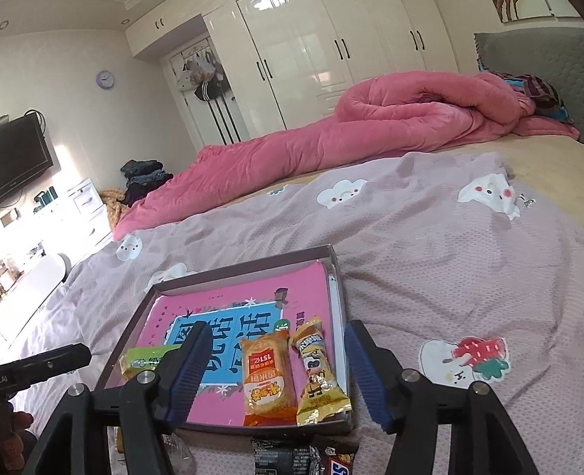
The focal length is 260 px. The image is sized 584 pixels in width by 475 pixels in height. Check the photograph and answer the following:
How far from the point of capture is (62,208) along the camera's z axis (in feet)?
3.629

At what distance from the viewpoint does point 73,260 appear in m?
1.135

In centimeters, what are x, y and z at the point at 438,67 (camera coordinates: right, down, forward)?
(150.0, -176.9, 188.8)

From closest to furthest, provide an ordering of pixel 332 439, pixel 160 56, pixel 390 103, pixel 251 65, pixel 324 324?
pixel 332 439 < pixel 324 324 < pixel 390 103 < pixel 251 65 < pixel 160 56

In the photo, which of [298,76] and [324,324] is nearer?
[324,324]

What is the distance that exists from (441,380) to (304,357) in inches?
4.69

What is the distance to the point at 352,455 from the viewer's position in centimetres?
13.3

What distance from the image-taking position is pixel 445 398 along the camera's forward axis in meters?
0.061

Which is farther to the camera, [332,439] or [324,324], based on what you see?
[324,324]

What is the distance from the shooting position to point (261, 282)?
35.2 centimetres

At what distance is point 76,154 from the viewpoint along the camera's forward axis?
1.468m

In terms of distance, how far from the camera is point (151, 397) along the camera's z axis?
0.060 metres

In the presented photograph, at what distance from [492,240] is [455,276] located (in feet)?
0.237

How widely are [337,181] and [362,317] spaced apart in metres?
0.327

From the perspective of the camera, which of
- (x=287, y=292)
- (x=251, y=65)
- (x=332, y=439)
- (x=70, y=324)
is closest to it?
(x=332, y=439)

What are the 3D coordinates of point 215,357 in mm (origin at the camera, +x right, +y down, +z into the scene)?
(-86, 134, 257)

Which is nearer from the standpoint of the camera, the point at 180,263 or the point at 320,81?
the point at 180,263

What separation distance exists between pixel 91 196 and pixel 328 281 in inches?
69.72

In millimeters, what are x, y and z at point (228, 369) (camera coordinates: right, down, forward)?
(-66, 137, 239)

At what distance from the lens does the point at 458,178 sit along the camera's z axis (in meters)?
0.397

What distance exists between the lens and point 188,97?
2924mm

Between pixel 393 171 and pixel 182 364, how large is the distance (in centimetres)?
46.5

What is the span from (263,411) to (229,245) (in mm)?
337
